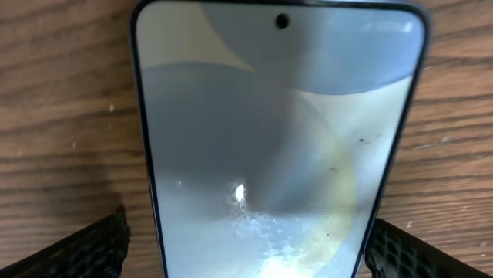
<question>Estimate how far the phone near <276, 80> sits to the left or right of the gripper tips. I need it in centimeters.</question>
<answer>0.9 to the right</answer>
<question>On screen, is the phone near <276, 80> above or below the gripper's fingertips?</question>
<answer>above</answer>
